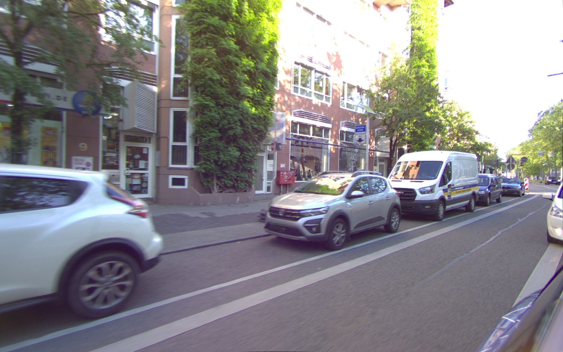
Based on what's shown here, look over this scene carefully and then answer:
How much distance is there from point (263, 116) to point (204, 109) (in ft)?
9.85

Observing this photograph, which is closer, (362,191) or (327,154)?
(362,191)

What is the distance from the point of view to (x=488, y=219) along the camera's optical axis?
32.1 feet

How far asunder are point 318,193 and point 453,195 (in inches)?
263

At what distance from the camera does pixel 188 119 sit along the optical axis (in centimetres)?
1151

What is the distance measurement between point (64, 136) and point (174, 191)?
13.6ft

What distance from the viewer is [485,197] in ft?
47.3

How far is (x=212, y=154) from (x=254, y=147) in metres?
2.33

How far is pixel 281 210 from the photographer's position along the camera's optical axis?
6.01 meters

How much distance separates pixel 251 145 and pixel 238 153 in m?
0.86

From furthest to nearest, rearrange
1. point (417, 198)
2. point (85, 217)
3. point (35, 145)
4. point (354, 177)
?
point (417, 198)
point (35, 145)
point (354, 177)
point (85, 217)

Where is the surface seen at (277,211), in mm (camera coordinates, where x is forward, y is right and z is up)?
(6135, -11, -796)

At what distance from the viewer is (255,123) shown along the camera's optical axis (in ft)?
42.0

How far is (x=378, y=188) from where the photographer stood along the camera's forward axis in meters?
7.68

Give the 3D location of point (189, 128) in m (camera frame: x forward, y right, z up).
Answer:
(11.66, -3.54, 1.71)

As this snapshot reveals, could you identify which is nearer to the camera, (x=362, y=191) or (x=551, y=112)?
(x=362, y=191)

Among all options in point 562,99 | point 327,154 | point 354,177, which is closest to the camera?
point 354,177

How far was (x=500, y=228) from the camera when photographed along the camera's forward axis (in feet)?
26.7

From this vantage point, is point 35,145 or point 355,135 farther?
point 355,135

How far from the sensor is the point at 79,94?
29.4ft

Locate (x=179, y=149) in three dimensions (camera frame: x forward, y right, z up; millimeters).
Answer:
(13826, -4689, 1043)

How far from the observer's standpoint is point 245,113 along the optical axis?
1210 centimetres

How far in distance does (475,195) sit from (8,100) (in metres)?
16.3
